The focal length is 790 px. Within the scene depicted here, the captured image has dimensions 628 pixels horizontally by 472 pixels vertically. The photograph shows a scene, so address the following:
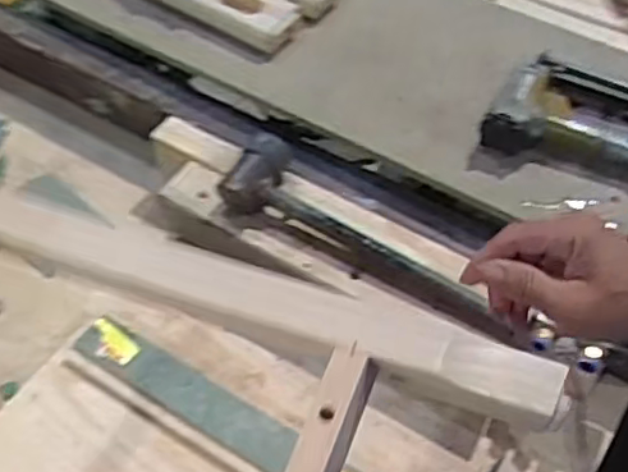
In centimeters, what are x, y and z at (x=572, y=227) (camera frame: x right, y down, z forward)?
(17.4, -0.6, 53.0)

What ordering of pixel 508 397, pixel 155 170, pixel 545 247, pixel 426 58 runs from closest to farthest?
pixel 508 397, pixel 545 247, pixel 426 58, pixel 155 170

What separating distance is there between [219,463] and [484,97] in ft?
1.50

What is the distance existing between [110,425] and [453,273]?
360mm

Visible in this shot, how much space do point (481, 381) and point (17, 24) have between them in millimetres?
849

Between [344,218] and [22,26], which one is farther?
[22,26]

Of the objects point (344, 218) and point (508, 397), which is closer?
point (508, 397)

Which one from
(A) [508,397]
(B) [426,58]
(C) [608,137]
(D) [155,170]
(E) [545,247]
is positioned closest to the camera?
(A) [508,397]

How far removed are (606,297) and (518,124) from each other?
0.31m

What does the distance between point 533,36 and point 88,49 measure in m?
0.54

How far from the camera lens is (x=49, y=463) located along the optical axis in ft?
2.44

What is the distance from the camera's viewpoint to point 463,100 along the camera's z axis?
842 mm

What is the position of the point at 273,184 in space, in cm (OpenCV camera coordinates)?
(-4.1, -5.2, 81.2)

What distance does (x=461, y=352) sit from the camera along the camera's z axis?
41.4cm

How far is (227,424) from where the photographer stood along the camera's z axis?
741mm

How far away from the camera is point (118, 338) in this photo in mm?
800

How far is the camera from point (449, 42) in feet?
2.90

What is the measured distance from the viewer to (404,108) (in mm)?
825

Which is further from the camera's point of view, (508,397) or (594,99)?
(594,99)

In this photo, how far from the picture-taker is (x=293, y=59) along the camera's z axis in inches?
36.11

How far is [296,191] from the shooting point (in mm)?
843

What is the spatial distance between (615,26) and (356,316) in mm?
964

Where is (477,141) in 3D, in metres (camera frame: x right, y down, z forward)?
(0.166, -0.096, 0.806)
